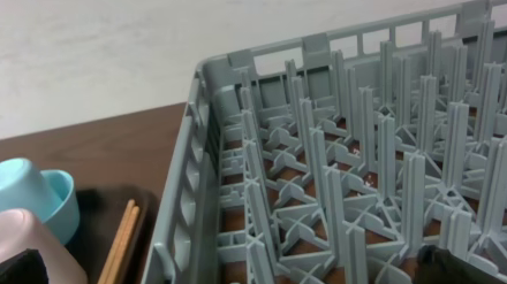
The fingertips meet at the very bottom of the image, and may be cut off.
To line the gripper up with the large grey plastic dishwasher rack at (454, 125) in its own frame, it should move 18 centimeters right and 4 centimeters down.
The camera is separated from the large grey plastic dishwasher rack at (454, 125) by 29 centimeters.
